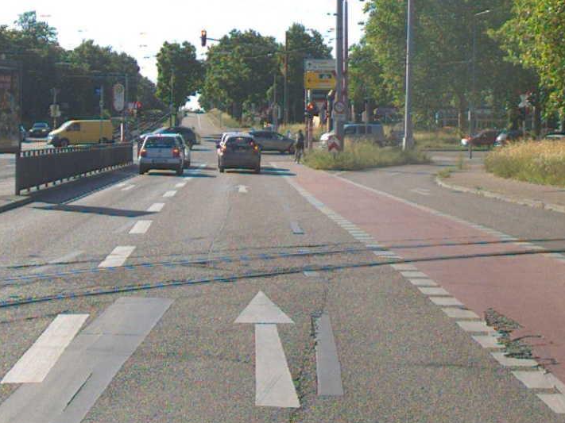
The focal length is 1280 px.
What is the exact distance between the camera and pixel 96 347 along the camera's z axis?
896 centimetres

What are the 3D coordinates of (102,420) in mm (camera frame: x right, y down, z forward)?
(-950, 1053, 6862)

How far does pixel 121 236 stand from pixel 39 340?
9.48 m

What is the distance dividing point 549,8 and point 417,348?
98.5ft

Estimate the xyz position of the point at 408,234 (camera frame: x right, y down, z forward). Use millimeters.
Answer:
(1836, 318, 18804)

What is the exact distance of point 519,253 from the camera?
16.2 metres

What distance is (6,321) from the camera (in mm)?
10100

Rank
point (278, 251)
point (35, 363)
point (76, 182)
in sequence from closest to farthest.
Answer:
point (35, 363), point (278, 251), point (76, 182)

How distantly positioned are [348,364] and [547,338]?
76.5 inches

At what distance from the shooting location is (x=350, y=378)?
26.3 feet

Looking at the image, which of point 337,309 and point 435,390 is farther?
point 337,309

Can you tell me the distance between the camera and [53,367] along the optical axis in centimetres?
819

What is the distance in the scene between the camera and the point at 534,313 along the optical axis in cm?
1094

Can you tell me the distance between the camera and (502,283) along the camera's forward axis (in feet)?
42.8

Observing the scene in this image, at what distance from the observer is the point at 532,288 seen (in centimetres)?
1258

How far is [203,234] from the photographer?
61.9ft

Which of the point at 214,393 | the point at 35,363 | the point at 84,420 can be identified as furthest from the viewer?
the point at 35,363

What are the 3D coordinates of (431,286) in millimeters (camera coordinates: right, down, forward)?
(1443, 694, 12515)

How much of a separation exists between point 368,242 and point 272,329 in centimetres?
765

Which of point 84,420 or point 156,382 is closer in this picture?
point 84,420

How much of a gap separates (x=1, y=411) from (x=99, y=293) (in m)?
4.75

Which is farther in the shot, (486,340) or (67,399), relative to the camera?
(486,340)

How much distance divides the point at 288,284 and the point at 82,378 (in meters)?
4.95
